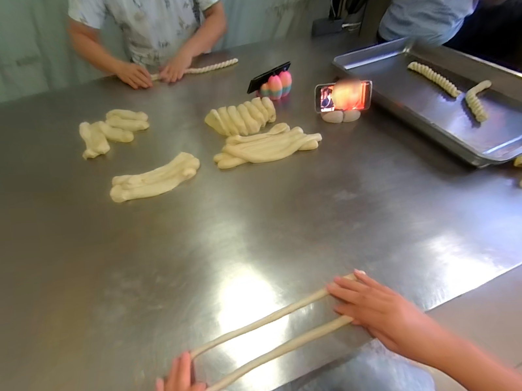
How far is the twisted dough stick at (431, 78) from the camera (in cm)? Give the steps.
Endpoints: (410, 62), (460, 94)
Actual span ≈ 19.3 cm
Apparent span = √((460 − 410)² + (94 − 62)²) = 59 px
Focal length ≈ 220 px
Depth = focal length × actual span / apparent span = 220 × 19.3 / 59 = 72.0 cm
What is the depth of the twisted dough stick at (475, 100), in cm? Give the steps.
Endpoints: (485, 80), (480, 123)
Actual span ≈ 12.6 cm
Apparent span = √((485 − 480)² + (123 − 80)²) = 43 px
Depth = focal length × actual span / apparent span = 220 × 12.6 / 43 = 64.5 cm
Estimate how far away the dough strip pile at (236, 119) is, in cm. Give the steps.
Endpoints: (207, 124), (274, 106)
Actual span ≈ 20.3 cm
Apparent span = √((274 − 207)² + (124 − 106)²) = 69 px
Depth = focal length × actual span / apparent span = 220 × 20.3 / 69 = 64.7 cm
